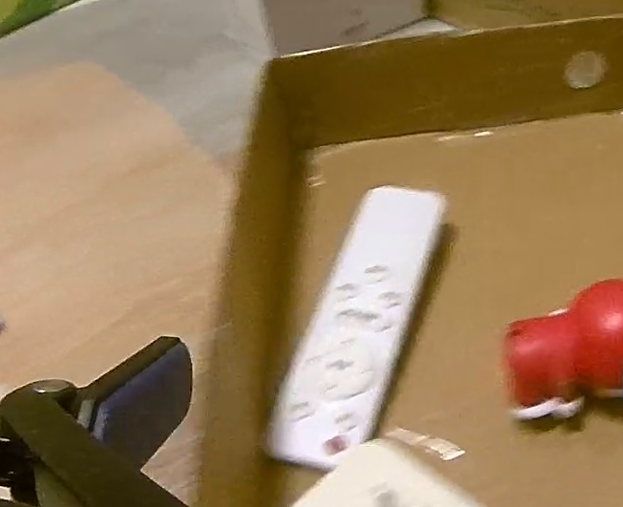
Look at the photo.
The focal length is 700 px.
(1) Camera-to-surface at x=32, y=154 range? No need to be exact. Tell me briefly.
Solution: 48 cm, roughly.
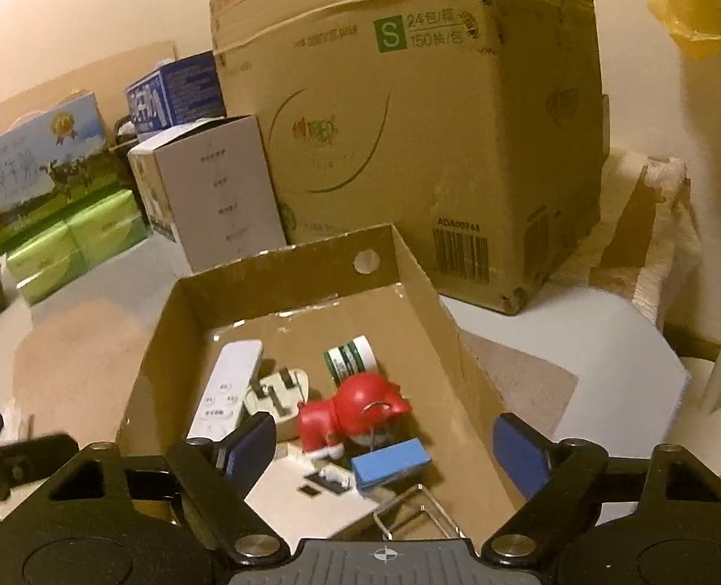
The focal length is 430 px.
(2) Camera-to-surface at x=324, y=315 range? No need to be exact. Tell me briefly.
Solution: 41 cm, roughly.
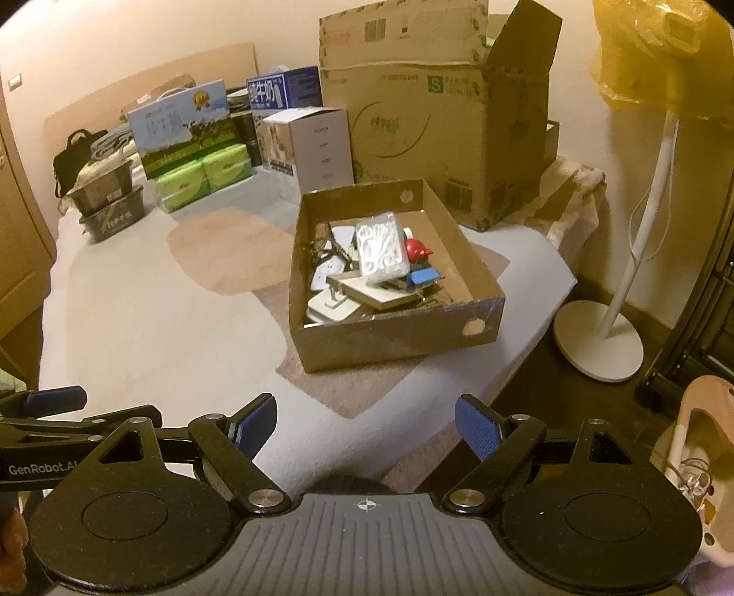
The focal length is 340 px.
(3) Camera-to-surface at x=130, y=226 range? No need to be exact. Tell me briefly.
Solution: 74 cm, roughly.
